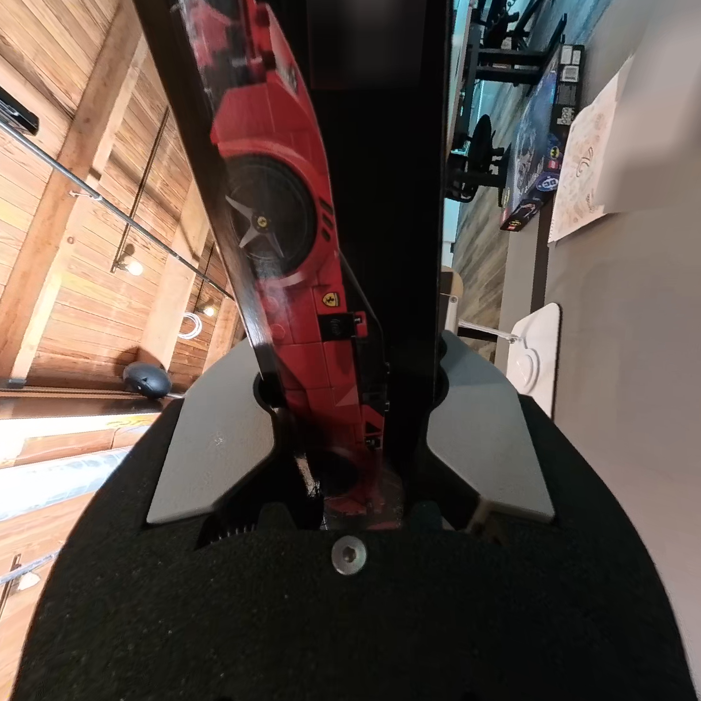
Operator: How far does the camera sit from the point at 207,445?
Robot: 0.074 m
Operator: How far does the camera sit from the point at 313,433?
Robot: 0.094 m
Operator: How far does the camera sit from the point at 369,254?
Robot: 0.068 m
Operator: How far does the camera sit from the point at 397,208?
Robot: 0.064 m
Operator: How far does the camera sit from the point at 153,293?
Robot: 3.132 m
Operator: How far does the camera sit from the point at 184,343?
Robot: 3.787 m
